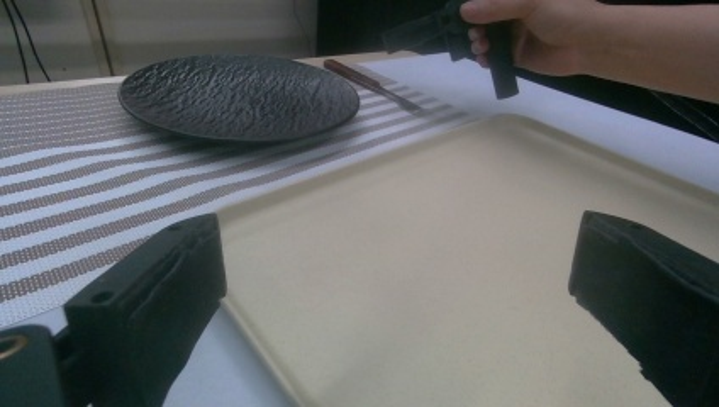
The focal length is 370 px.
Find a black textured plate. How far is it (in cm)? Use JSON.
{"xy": [241, 97], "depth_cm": 36.0}
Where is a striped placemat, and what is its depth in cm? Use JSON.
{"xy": [104, 178], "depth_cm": 24.2}
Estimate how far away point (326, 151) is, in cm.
31.3
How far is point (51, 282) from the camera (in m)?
0.174
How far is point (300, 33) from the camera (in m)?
1.725
